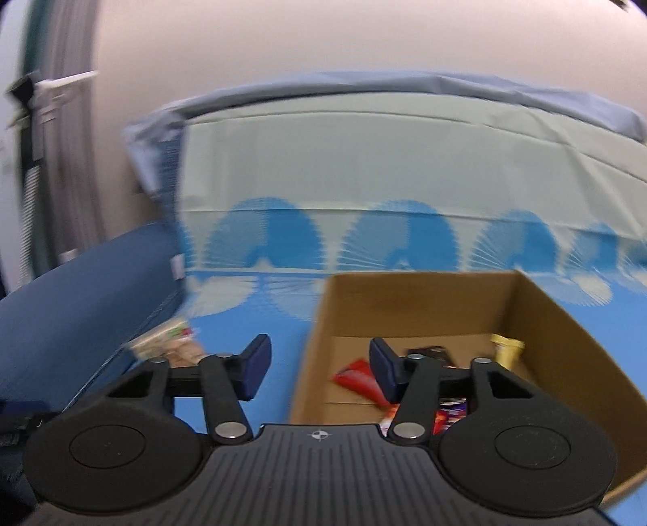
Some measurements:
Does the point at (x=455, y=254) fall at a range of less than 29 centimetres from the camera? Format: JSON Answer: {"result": false}
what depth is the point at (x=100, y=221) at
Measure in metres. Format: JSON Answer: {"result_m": 0.864}
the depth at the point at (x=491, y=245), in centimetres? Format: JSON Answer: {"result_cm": 61.4}
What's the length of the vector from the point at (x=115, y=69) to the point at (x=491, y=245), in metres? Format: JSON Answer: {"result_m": 1.264}
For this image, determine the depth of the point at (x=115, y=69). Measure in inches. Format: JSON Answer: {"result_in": 26.4}
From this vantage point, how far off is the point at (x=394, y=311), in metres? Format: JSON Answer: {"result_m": 0.408}
